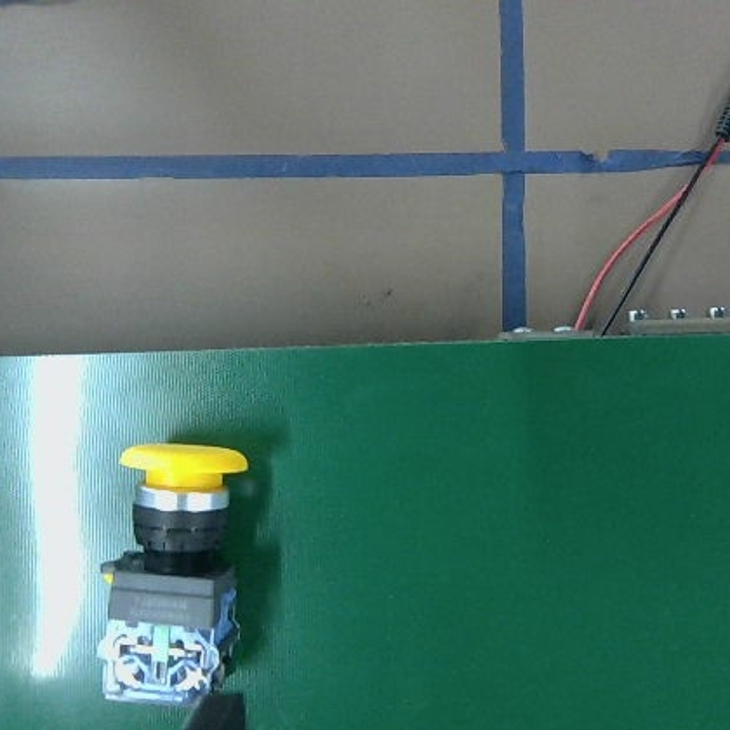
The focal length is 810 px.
| the yellow-capped button at 174,464 size along longest axis | 4.3 cm |
